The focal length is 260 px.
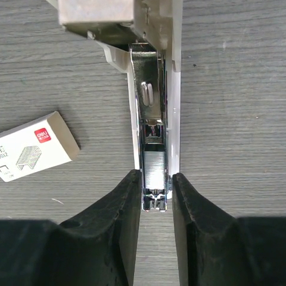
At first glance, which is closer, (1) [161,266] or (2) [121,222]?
(2) [121,222]

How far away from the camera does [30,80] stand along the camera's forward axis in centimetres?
16.2

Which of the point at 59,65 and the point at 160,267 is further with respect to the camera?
the point at 160,267

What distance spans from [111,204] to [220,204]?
0.392 ft

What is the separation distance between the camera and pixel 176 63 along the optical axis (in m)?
0.14

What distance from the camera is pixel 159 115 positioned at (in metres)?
0.13

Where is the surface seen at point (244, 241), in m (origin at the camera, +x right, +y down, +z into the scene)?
(0.014, 0.013, 0.033)

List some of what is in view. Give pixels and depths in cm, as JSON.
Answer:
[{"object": "slim white plastic stapler", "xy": [148, 101], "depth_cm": 11.9}, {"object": "flat silvery-grey metal staples", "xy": [153, 164], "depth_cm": 14.4}]

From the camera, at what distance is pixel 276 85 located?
145 millimetres

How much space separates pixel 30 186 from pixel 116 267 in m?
0.15

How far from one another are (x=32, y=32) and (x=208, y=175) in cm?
14.1

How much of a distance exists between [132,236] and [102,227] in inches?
1.47

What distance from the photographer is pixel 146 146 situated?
0.14 m

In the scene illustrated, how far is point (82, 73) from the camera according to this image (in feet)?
0.51

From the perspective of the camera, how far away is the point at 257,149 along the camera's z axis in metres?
0.17

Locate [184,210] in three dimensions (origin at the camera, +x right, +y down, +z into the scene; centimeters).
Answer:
(1.4, 2.3, 8.7)

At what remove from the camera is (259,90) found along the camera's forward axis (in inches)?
5.80
